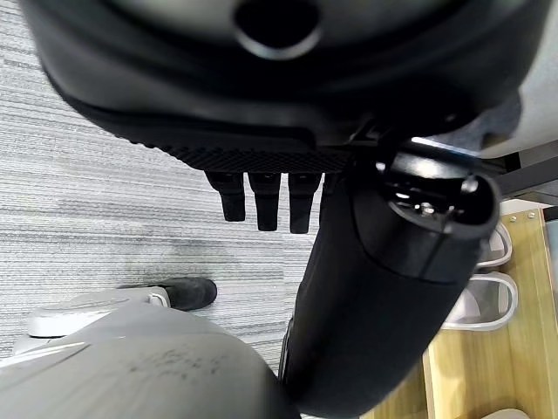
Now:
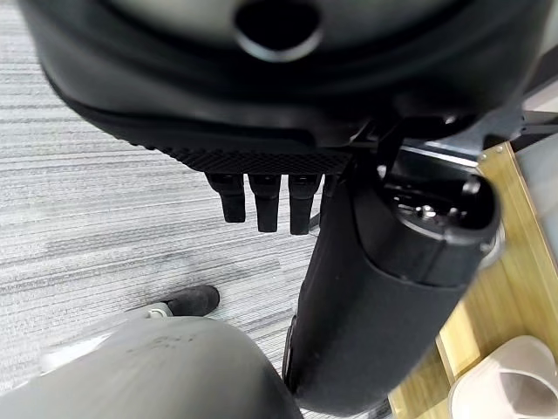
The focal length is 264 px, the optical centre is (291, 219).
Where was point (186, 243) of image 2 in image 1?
[196, 231]
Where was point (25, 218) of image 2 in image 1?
[45, 170]
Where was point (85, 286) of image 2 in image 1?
[86, 252]
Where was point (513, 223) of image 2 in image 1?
[528, 292]
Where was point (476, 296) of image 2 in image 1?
[476, 359]
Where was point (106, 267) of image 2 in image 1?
[113, 238]
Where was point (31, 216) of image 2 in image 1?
[52, 169]
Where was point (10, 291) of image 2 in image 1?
[11, 239]
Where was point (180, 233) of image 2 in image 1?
[193, 221]
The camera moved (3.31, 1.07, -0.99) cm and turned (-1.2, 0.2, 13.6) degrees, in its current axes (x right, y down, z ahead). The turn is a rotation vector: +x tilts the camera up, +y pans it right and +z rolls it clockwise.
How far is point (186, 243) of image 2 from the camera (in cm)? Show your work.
In image 1: (196, 231)
Lens distortion: small
Corrected for the turn = (196, 231) rotated by (1.2, -0.2, -13.6) degrees = (200, 248)
Parallax in x = 200 − 186 = 14 px
Pixels from centre = 200 − 291 = -91 px
Depth = (focal length × move right − pixels from centre × move ahead) / parallax = (264 × 3.31 − (-91) × (-0.99)) / 14 = (873.84 − 90.09) / 14 = 783.75 / 14 = 56.0 cm
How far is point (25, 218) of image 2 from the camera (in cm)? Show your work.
In image 1: (45, 170)
Lens distortion: small
Corrected for the turn = (45, 170) rotated by (1.2, -0.2, -13.6) degrees = (38, 224)
Parallax in x = 38 − 25 = 13 px
Pixels from centre = 38 − 291 = -253 px
Depth = (focal length × move right − pixels from centre × move ahead) / parallax = (264 × 3.31 − (-253) × (-0.99)) / 13 = (873.84 − 250.47) / 13 = 623.37 / 13 = 48.0 cm
